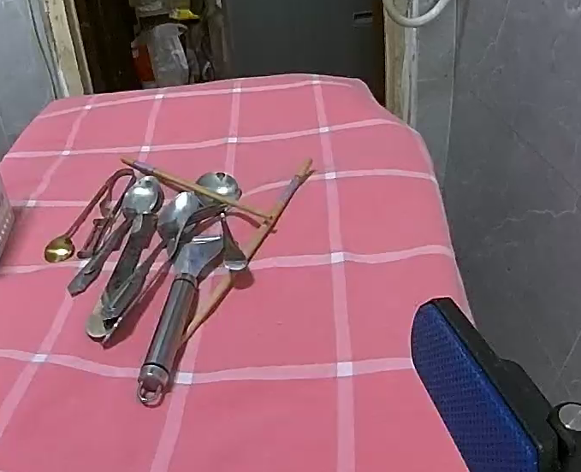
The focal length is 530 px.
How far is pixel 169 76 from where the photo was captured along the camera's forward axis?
1.89 meters

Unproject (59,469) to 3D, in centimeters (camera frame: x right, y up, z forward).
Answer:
(-12.3, -13.9, 26.1)

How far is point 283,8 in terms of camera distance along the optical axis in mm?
1336

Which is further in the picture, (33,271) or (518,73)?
(518,73)

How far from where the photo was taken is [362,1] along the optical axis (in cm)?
137.2

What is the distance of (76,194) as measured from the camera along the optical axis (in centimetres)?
51.9

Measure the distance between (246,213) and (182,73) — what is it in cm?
158.9

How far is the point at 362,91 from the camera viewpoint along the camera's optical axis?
66.6 cm

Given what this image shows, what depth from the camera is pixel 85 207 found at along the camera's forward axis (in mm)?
503

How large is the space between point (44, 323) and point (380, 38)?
1.02 meters

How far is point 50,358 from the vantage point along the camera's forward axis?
332 millimetres

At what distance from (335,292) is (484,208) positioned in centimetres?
81.5

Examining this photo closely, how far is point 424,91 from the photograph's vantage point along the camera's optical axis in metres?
1.14

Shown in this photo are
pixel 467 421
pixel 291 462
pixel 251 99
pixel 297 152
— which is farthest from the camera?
pixel 251 99

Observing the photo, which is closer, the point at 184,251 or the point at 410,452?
the point at 410,452

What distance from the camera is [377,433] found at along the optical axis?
0.29 m

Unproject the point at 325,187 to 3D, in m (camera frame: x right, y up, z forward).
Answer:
(0.032, 0.043, 0.482)

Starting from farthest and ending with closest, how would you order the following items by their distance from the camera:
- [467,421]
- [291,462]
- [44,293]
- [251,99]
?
1. [251,99]
2. [44,293]
3. [291,462]
4. [467,421]

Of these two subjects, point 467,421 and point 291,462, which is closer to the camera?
point 467,421

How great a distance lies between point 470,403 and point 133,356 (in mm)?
295

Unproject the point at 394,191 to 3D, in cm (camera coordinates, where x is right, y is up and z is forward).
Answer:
(9.5, 3.8, 47.4)

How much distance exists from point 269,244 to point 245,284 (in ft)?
0.15

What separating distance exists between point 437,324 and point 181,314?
0.28 meters
